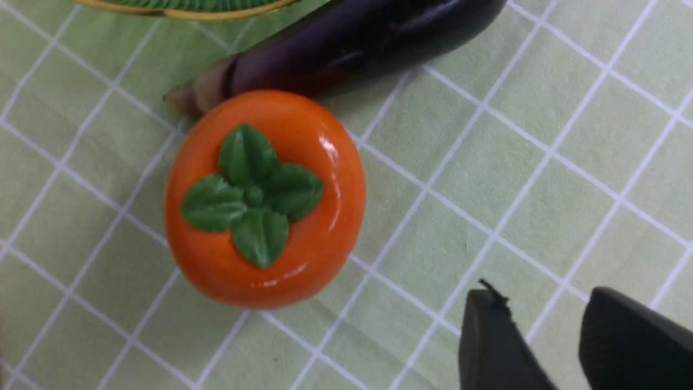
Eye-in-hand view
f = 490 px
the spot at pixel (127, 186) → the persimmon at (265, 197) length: 104 mm
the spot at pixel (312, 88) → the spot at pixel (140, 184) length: 102 mm
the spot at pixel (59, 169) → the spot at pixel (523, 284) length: 235 mm
